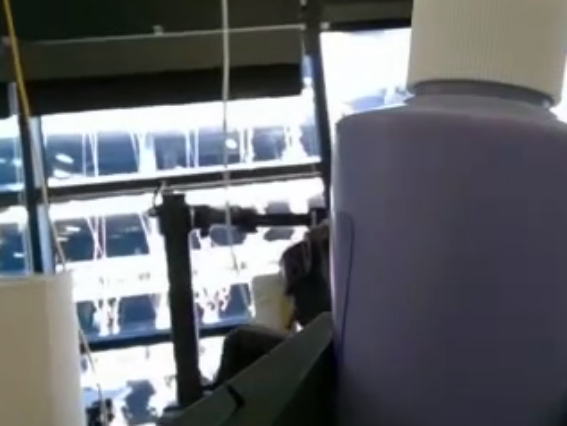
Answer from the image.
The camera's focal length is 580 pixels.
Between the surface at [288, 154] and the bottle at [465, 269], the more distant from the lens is the surface at [288, 154].
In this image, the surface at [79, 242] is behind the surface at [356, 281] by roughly 3.26 m.
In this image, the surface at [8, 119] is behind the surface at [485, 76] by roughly 3.21 m.
